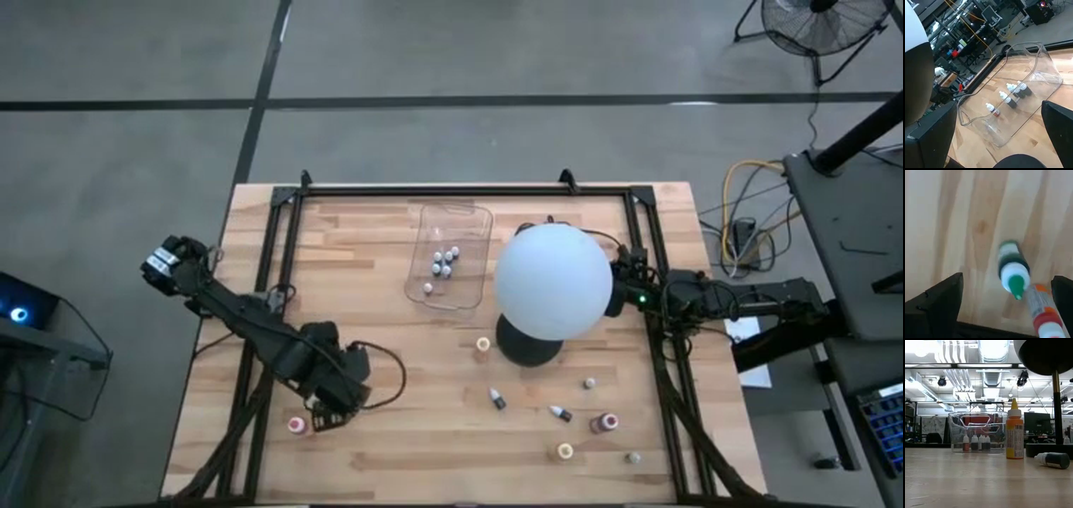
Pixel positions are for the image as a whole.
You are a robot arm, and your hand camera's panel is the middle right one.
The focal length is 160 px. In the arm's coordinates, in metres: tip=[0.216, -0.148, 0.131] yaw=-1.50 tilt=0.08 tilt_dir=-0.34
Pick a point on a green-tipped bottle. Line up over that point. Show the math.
Green-tipped bottle: at (1011, 269)
Going straight down, the gripper lands at: (1001, 251)
Offset right in the image ≈ 0.007 m
Offset up in the image ≈ -0.006 m
Image right, in the arm's axes = (cos(yaw), sin(yaw)) = (cos(-1.50), sin(-1.50)) = (0.071, -0.997)
Image up, in the arm's axes = (-sin(yaw), cos(yaw)) = (0.997, 0.071)
Move = offset right × image right + offset up × image up = 0.007 × (0.071, -0.997) + (-0.006) × (0.997, 0.071) = (-0.005, -0.007) m
Goal = tip + move = (0.216, -0.148) + (-0.005, -0.007) = (0.211, -0.155) m
Length of the move = √((-0.005)² + (-0.007)²) = 0.009 m
Lined up before moving (within 0.02 m)? 0.009 < 0.02, so yes
